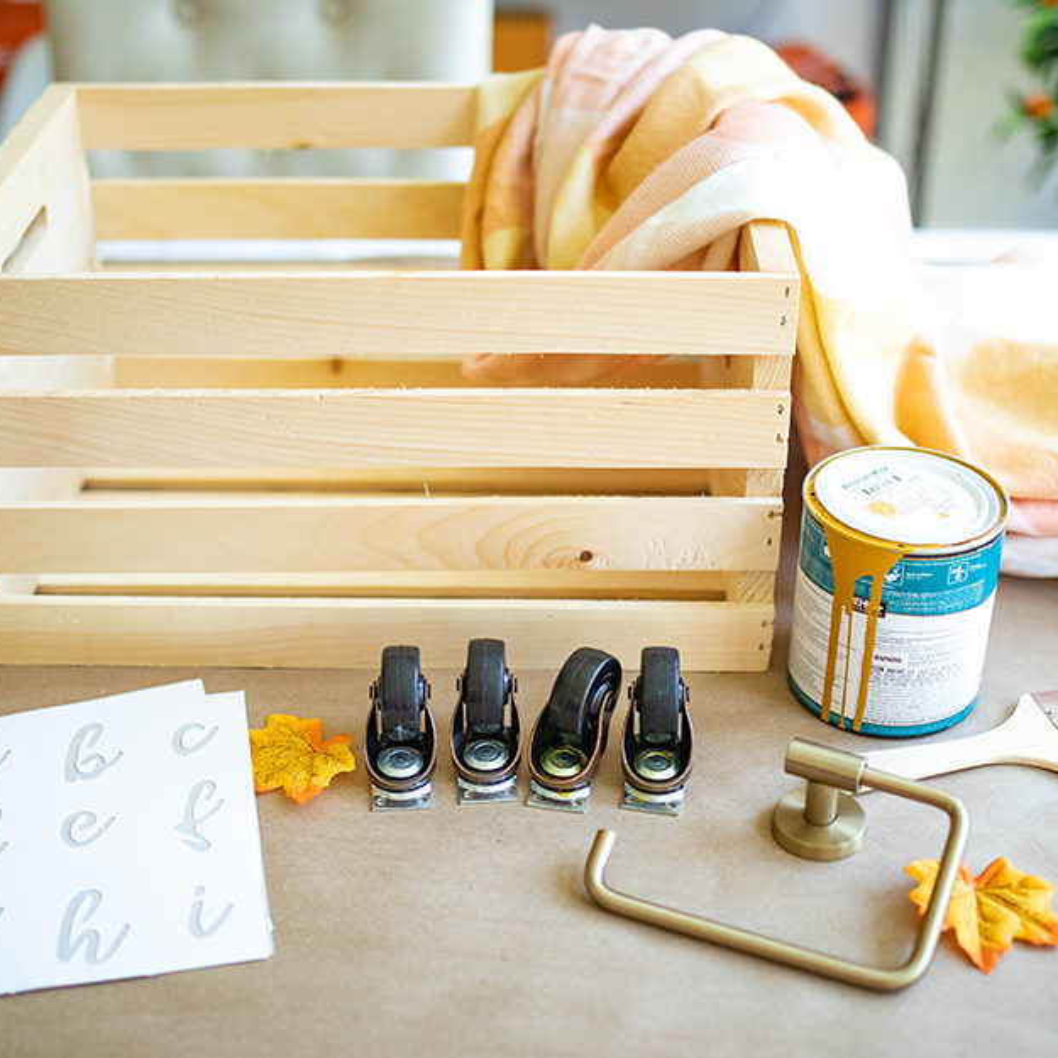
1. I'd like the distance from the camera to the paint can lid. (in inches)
about 37.3 inches
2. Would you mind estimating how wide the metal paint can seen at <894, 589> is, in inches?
about 3.9 inches
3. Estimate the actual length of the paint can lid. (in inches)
about 4.0 inches
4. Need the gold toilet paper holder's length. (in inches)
about 6.8 inches
